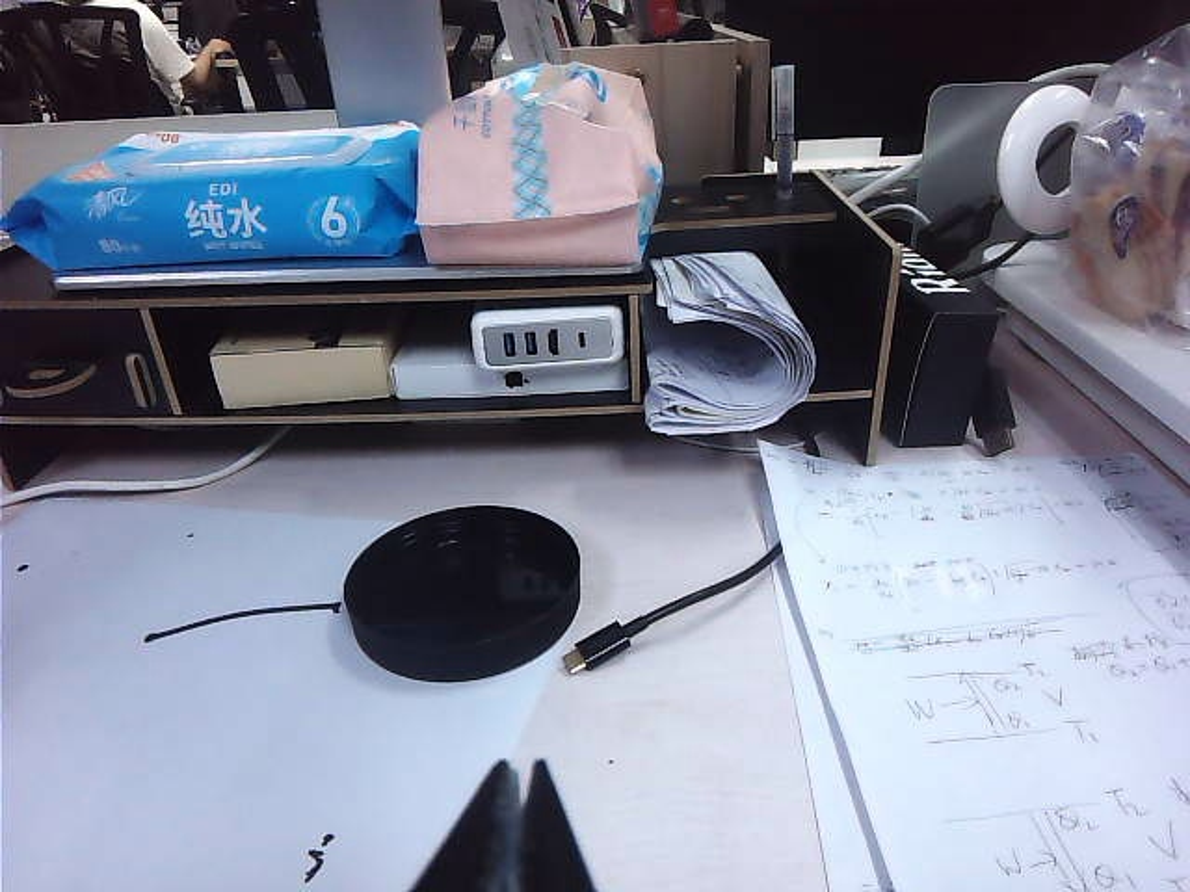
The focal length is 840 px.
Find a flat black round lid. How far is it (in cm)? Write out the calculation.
Location: (462, 591)
Opposite edges: (346, 611), (578, 578)
Size in pixels = √((578 − 346)² + (611 − 578)²) = 234 px
True size ≈ 9.6 cm
Depth = focal length × true size / size in pixels = 840 × 9.6 / 234 = 34.5 cm
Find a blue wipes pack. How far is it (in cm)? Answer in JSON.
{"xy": [214, 196], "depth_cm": 40.9}
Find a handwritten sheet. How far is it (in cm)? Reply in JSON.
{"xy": [1004, 651], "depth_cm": 33.1}
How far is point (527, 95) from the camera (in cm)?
44.1
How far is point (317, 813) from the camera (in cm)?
27.9
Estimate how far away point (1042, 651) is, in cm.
33.0
